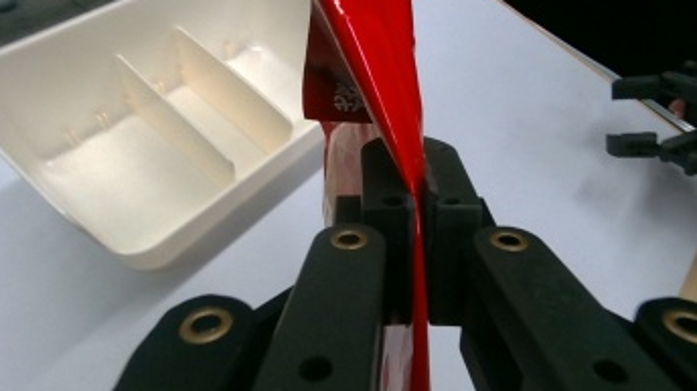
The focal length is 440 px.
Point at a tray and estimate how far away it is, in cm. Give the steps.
Location: (9, 106)
Edges: (113, 2), (207, 232)
Apparent span = √((207 − 113)² + (232 − 2)²) = 248 px
True span ≈ 16.8 cm
Depth = focal length × true span ÷ apparent span = 440 × 16.8 ÷ 248 = 29.8 cm
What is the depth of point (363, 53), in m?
0.097
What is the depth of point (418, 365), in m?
0.085
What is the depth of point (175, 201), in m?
0.329
